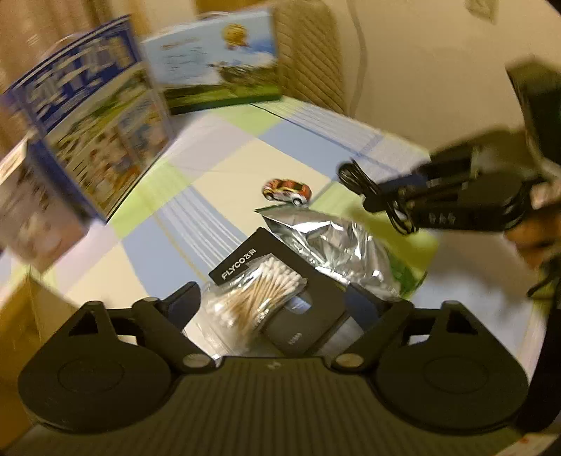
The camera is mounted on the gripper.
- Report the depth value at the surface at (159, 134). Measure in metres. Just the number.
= 0.442
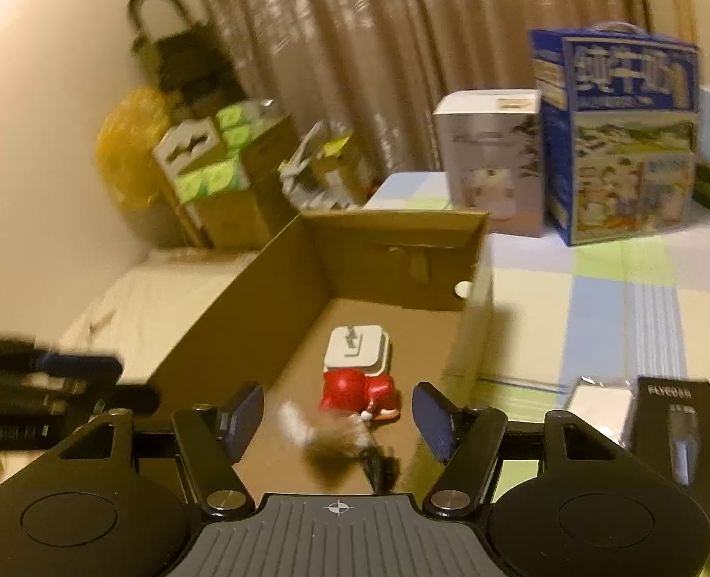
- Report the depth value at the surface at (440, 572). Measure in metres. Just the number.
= 0.041
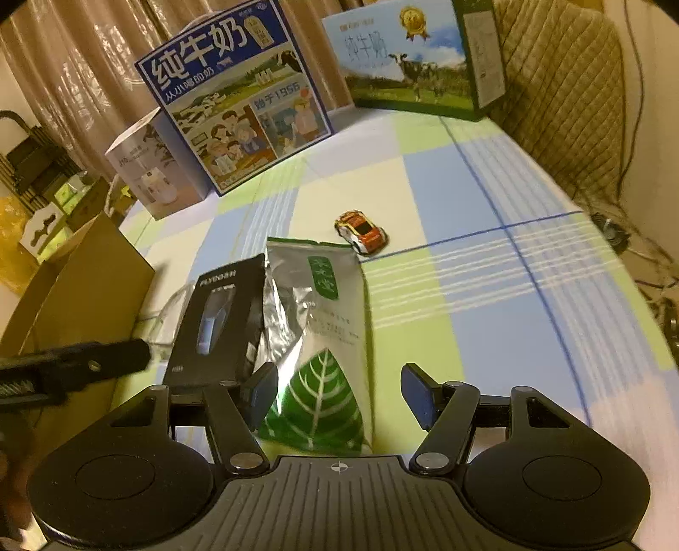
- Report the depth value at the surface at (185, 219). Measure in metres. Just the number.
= 0.495
